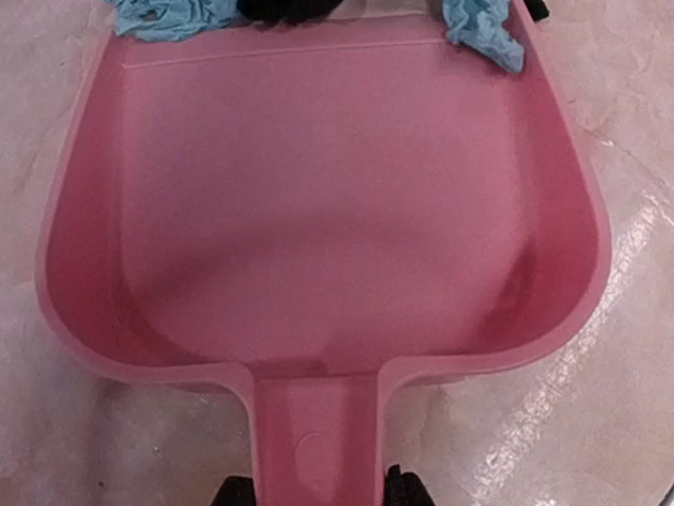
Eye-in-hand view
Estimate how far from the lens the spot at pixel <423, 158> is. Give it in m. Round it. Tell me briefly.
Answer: The camera is 0.15 m from the spot at pixel <423, 158>.
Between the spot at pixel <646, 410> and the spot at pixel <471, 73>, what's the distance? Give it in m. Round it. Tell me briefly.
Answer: It's about 0.12 m.
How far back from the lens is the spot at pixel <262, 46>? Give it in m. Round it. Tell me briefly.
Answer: Looks like 0.16 m.
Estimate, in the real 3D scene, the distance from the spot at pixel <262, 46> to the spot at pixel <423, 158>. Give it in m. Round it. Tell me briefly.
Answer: Straight line: 0.07 m.
